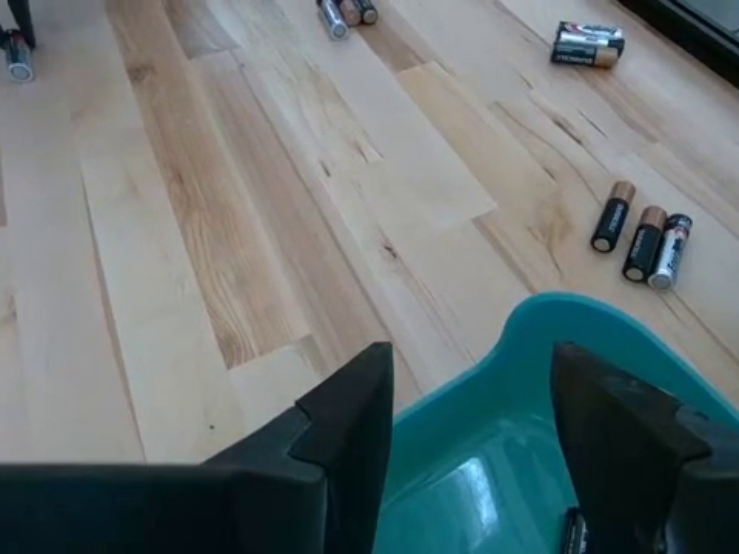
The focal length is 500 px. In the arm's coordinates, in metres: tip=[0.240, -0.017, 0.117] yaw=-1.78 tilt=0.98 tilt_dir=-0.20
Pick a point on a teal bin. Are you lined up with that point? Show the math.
Teal bin: pixel (478, 493)
Where the gripper would land, going straight down: (451, 493)
Offset right in the image ≈ 0.011 m
Offset up in the image ≈ 0.000 m
Image right, in the arm's axes = (cos(yaw), sin(yaw)) = (cos(-1.78), sin(-1.78)) = (-0.208, -0.978)
Image up, in the arm's axes = (-sin(yaw), cos(yaw)) = (0.978, -0.208)
Move = offset right × image right + offset up × image up = 0.011 × (-0.208, -0.978) + 0.000 × (0.978, -0.208) = (-0.002, -0.011) m
New position = tip + move = (0.240, -0.017) + (-0.002, -0.011) = (0.238, -0.028) m
Distance to move = √((-0.002)² + (-0.011)²) = 0.011 m
Lined up (within 0.02 m)? 0.011 < 0.02, so yes
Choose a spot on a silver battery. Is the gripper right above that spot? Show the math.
Silver battery: pixel (333, 25)
Where the gripper would land, going straight down: (451, 493)
Offset right in the image ≈ -0.084 m
Offset up in the image ≈ 0.340 m
Image right, in the arm's axes = (cos(yaw), sin(yaw)) = (cos(-1.78), sin(-1.78)) = (-0.208, -0.978)
Image up, in the arm's axes = (-sin(yaw), cos(yaw)) = (0.978, -0.208)
Move = offset right × image right + offset up × image up = -0.084 × (-0.208, -0.978) + 0.340 × (0.978, -0.208) = (0.350, 0.011) m
New position = tip + move = (0.240, -0.017) + (0.350, 0.011) = (0.590, -0.006) m
Distance to move = √(0.350² + 0.011²) = 0.350 m
Lined up (within 0.02 m)? 0.350 ≥ 0.02, so no
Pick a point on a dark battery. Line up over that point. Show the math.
Dark battery: pixel (638, 266)
Where the gripper would land, going straight down: (451, 493)
Offset right in the image ≈ 0.102 m
Offset up in the image ≈ 0.112 m
Image right, in the arm's axes = (cos(yaw), sin(yaw)) = (cos(-1.78), sin(-1.78)) = (-0.208, -0.978)
Image up, in the arm's axes = (-sin(yaw), cos(yaw)) = (0.978, -0.208)
Move = offset right × image right + offset up × image up = 0.102 × (-0.208, -0.978) + 0.112 × (0.978, -0.208) = (0.088, -0.123) m
New position = tip + move = (0.240, -0.017) + (0.088, -0.123) = (0.328, -0.140) m
Distance to move = √(0.088² + (-0.123)²) = 0.151 m
Lined up already (within 0.02 m)? 0.151 ≥ 0.02, so no
